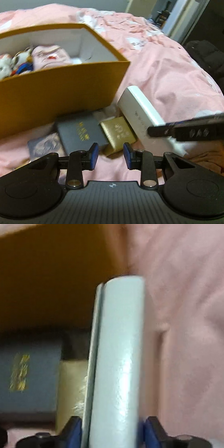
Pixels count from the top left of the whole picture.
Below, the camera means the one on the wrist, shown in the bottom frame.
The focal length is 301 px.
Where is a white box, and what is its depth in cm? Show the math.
Pixel: (118, 387)
Edge pixels: (88, 385), (140, 389)
Size in pixels = √((140 - 88)² + (389 - 385)²) = 52 px
Real size ≈ 2.5 cm
Distance from the camera = focal length × real size / size in pixels = 301 × 2.5 / 52 = 14.5 cm
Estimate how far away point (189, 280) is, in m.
0.191
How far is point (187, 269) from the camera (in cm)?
19.8
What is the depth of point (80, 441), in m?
0.122
